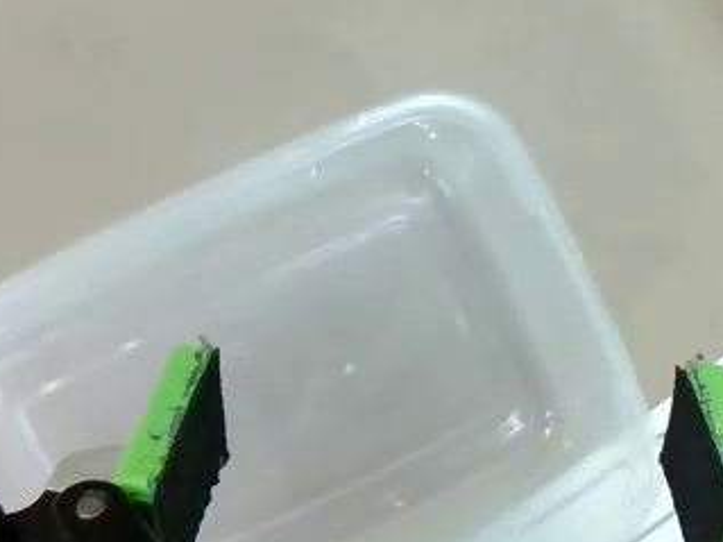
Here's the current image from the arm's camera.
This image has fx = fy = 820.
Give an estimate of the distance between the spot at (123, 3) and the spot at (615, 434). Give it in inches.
13.5 in

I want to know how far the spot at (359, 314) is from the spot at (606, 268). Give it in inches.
5.1 in

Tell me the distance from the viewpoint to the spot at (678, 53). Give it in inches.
15.9 in

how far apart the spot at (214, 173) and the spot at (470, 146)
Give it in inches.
5.1 in

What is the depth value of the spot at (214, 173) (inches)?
16.0 in

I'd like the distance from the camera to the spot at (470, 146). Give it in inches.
16.0 in

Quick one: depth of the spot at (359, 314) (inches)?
16.3 in

